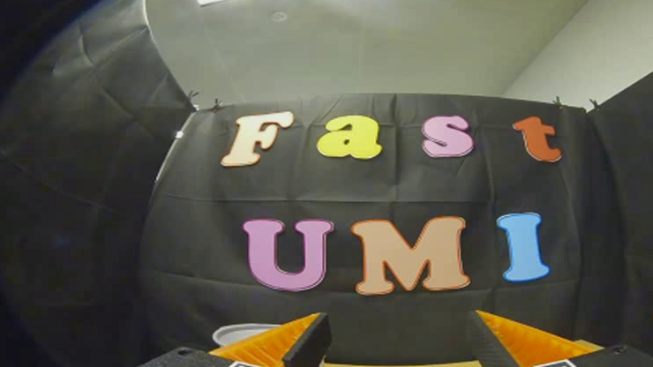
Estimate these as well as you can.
The surface at 283,243 lies at a distance from the surface at 390,109 of about 60.8 cm.
The distance from the camera to the surface at 230,231 is 87.7 cm.
The nearer to the camera, of the surface at 311,183 and the surface at 459,330, is the surface at 459,330.
The surface at 367,185 has a depth from the camera of 84.7 cm.
Between the surface at 390,109 and the surface at 455,196, the object deeper in the scene is the surface at 390,109.
The estimated depth of the surface at 283,243 from the camera is 83.0 cm.
